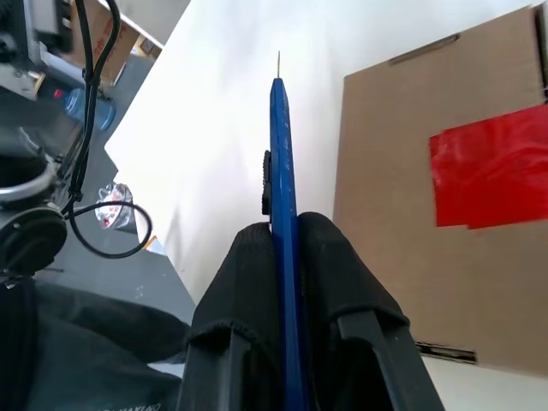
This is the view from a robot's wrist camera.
**i need the depth for the bright red tape square at (491, 168)
Give it in cm. A rough figure will do. Number only.**
14

**Pixel (429, 90) or the slim dark-blue pen-shaped cutter at (282, 184), which one's closer?**
slim dark-blue pen-shaped cutter at (282, 184)

**What depth does the camera see pixel (482, 173) at? Give it in cm. A rough figure will do. Number only.**
14

**quick q: pixel (179, 126) under 70 cm from the cam? Write 1 for yes and 0 for no.**
1

**farther from camera: pixel (287, 192) or pixel (468, 223)?**
pixel (468, 223)

**Depth to pixel (485, 46), please. Give it in cm. A rough figure will do. Number only.**
16

**Pixel (493, 145) is how far from the camera? Give it in cm. A rough figure will do. Number only.**
14

